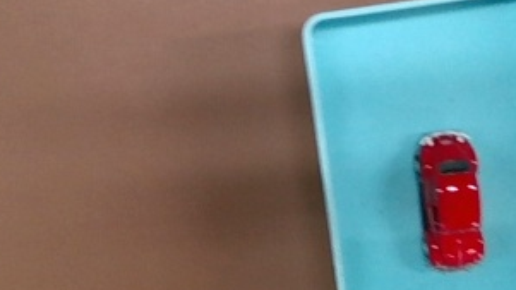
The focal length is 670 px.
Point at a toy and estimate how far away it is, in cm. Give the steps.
Pixel: (448, 165)
Edges: (444, 131), (455, 268)
Span in the image = √((455 − 444)² + (268 − 131)²) = 137 px
Actual span ≈ 10.9 cm
Depth = focal length × actual span ÷ span in the image = 670 × 10.9 ÷ 137 = 53.3 cm
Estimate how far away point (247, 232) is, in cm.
55.6
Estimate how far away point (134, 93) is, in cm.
54.4
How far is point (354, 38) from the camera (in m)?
0.53
